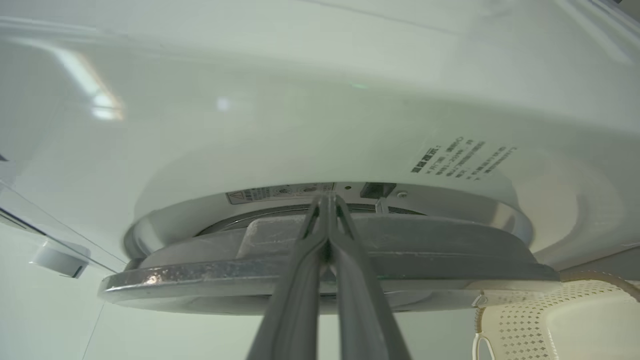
- camera range to point (559, 334) (centimeters): 39.0
